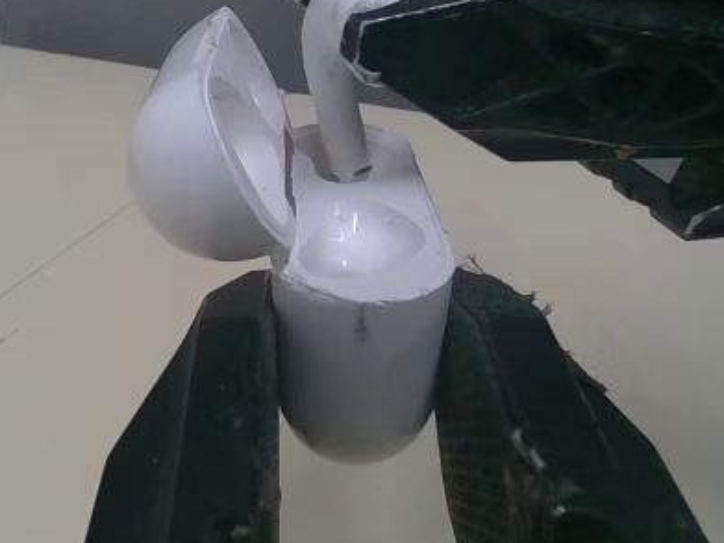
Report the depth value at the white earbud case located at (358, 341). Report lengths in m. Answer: Maybe 0.077 m.
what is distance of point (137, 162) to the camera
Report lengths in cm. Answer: It's about 7.3 cm away.
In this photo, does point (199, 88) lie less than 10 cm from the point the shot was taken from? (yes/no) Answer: yes
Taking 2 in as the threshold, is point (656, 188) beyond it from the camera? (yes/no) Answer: yes
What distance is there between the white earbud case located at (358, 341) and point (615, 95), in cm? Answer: Roughly 4.6 cm.
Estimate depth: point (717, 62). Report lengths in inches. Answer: Depth: 3.7 in.
